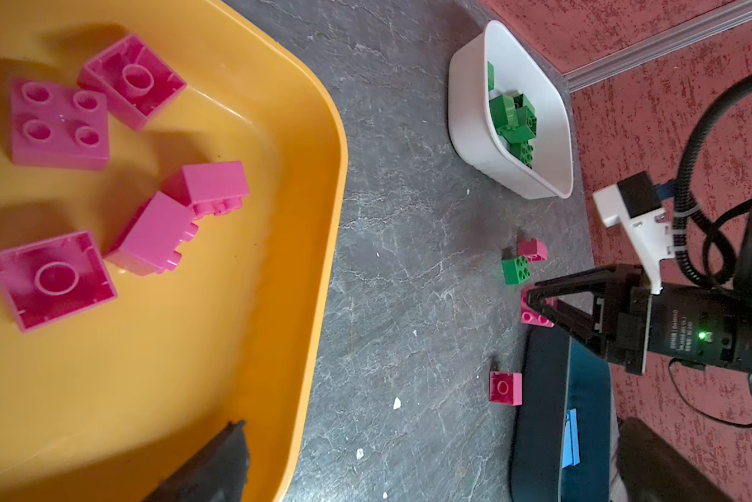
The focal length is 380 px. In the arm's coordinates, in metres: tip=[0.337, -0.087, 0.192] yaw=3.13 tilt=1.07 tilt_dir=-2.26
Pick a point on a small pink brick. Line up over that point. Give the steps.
Small pink brick: pixel (159, 227)
Spot straight below the gripper: (181, 393)
Gap right in the image ≈ -0.032 m
Gap up in the image ≈ 0.075 m
Image right, in the arm's axes = (cos(yaw), sin(yaw)) = (cos(3.13), sin(3.13)) = (-1.000, 0.012)
Image up, in the arm's axes = (-sin(yaw), cos(yaw)) = (-0.012, -1.000)
Move = gap right × image right + gap up × image up = -0.032 × (-1.000, 0.012) + 0.075 × (-0.012, -1.000) = (0.031, -0.075) m
New position = tip + move = (0.337, -0.087) + (0.031, -0.075) = (0.368, -0.162) m
Length of the move = √(0.031² + (-0.075)²) = 0.081 m
Lined up before moving (within 0.02 m)? 0.081 ≥ 0.02, so no
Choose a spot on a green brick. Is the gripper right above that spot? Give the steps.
Green brick: pixel (513, 267)
Spot straight below the gripper: (181, 393)
Gap right in the image ≈ 0.362 m
Gap up in the image ≈ 0.116 m
Image right, in the arm's axes = (cos(yaw), sin(yaw)) = (cos(3.13), sin(3.13)) = (-1.000, 0.012)
Image up, in the arm's axes = (-sin(yaw), cos(yaw)) = (-0.012, -1.000)
Move = gap right × image right + gap up × image up = 0.362 × (-1.000, 0.012) + 0.116 × (-0.012, -1.000) = (-0.363, -0.112) m
New position = tip + move = (0.337, -0.087) + (-0.363, -0.112) = (-0.026, -0.199) m
Length of the move = √((-0.363)² + (-0.112)²) = 0.380 m
Lined up (within 0.02 m)? 0.380 ≥ 0.02, so no
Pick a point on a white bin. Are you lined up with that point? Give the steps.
White bin: pixel (479, 52)
Spot straight below the gripper: (181, 393)
Gap right in the image ≈ 0.221 m
Gap up in the image ≈ 0.314 m
Image right, in the arm's axes = (cos(yaw), sin(yaw)) = (cos(3.13), sin(3.13)) = (-1.000, 0.012)
Image up, in the arm's axes = (-sin(yaw), cos(yaw)) = (-0.012, -1.000)
Move = gap right × image right + gap up × image up = 0.221 × (-1.000, 0.012) + 0.314 × (-0.012, -1.000) = (-0.225, -0.311) m
New position = tip + move = (0.337, -0.087) + (-0.225, -0.311) = (0.112, -0.398) m
Length of the move = √((-0.225)² + (-0.311)²) = 0.384 m
Lined up (within 0.02 m)? 0.384 ≥ 0.02, so no
